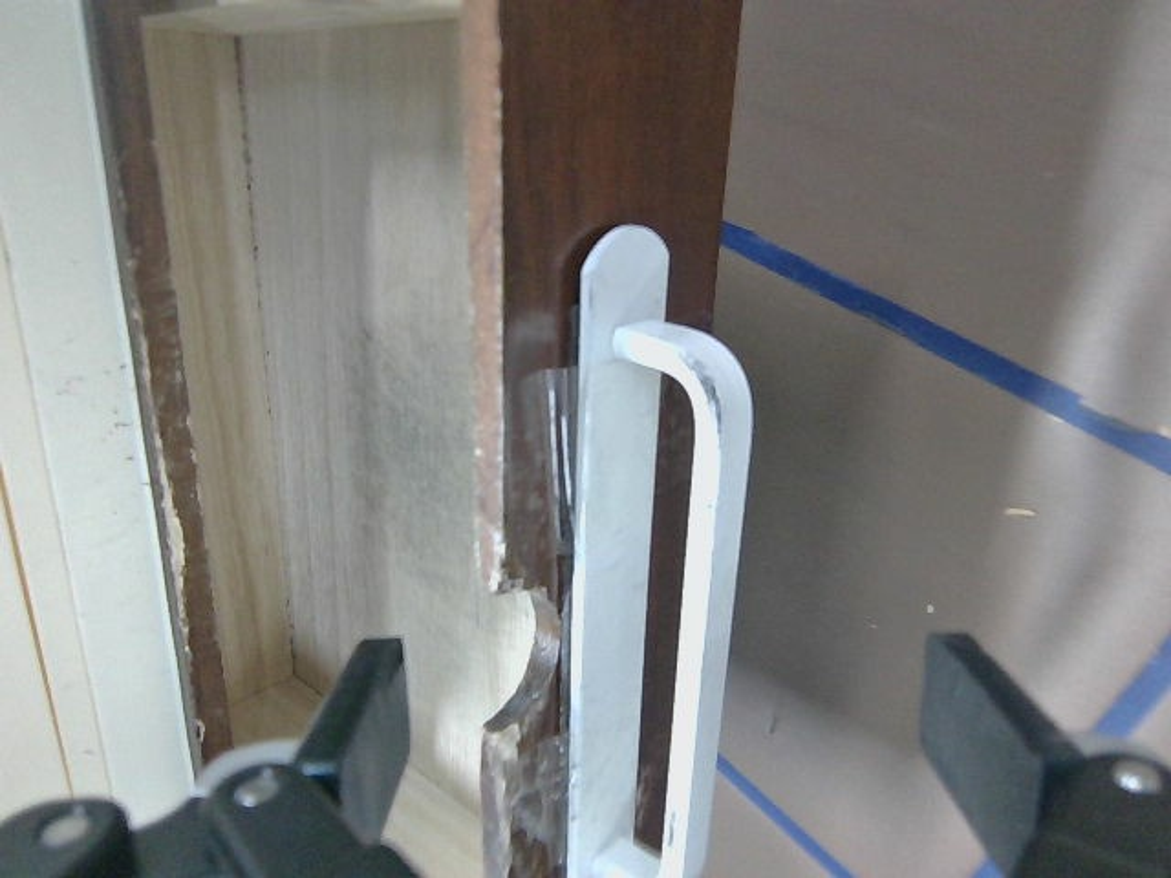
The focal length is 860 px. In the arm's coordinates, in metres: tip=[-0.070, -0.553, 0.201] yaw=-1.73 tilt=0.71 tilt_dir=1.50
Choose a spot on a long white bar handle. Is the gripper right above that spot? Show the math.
Long white bar handle: at (628, 346)
Where the gripper would land: (996, 437)
Offset right in the image: about -0.030 m
Offset up in the image: about 0.049 m
Image right, in the arm's axes = (cos(yaw), sin(yaw)) = (cos(-1.73), sin(-1.73)) = (-0.159, -0.987)
Image up, in the arm's axes = (-sin(yaw), cos(yaw)) = (0.987, -0.159)
Move = offset right * image right + offset up * image up = -0.030 * (-0.159, -0.987) + 0.049 * (0.987, -0.159) = (0.053, 0.022) m
Target = tip + move = (-0.070, -0.553) + (0.053, 0.022) = (-0.017, -0.531) m
Distance to move = sqrt(0.053^2 + 0.022^2) = 0.057 m
Lined up (within 0.02 m)? 0.057 >= 0.02, so no
